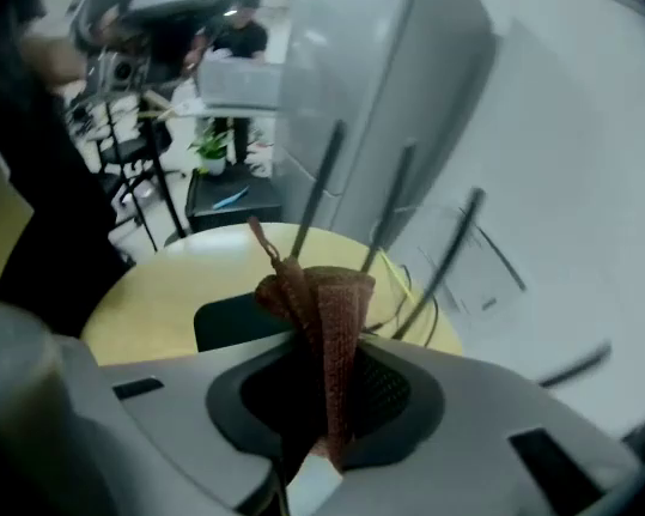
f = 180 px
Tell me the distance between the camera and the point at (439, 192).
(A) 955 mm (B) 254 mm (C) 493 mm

(C) 493 mm

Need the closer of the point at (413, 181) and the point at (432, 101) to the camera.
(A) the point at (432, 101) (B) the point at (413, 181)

(A) the point at (432, 101)

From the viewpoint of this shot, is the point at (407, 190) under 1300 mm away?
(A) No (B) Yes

(B) Yes

